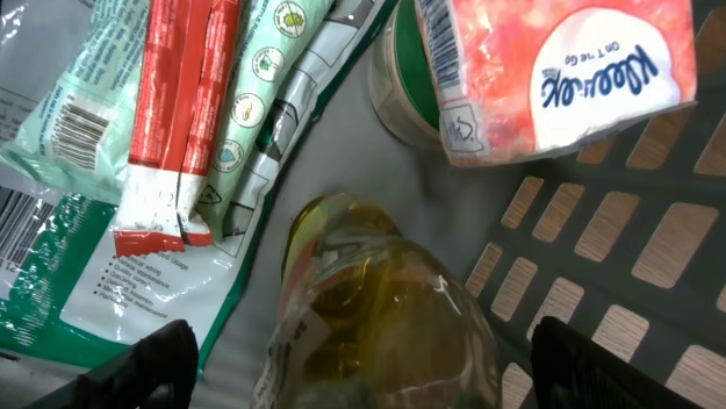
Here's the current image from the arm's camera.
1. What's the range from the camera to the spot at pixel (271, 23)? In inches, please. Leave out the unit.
5.4
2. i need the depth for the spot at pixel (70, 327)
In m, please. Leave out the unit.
0.163
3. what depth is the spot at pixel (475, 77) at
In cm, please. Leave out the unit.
7.7
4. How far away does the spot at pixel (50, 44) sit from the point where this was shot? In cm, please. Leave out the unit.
14.2
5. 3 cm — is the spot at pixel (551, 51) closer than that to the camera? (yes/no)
no
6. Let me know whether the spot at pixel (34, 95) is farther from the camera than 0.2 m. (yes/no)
no
